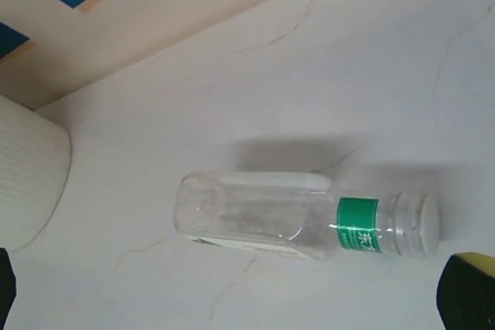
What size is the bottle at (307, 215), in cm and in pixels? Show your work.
True size ≈ 20.5 cm
Endpoints: (177, 201), (439, 230)
Size in the image = √((439 - 177)² + (230 - 201)²) = 264 px
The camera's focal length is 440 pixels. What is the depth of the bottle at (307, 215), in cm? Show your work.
Distance from the camera = focal length × true size / size in the image = 440 × 20.5 / 264 = 34.2 cm
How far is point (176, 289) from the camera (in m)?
0.433
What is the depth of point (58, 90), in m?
0.813
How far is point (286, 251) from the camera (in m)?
0.317
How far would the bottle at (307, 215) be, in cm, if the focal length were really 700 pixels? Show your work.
Distance from the camera = focal length × true size / size in the image = 700 × 20.5 / 264 = 54.4 cm
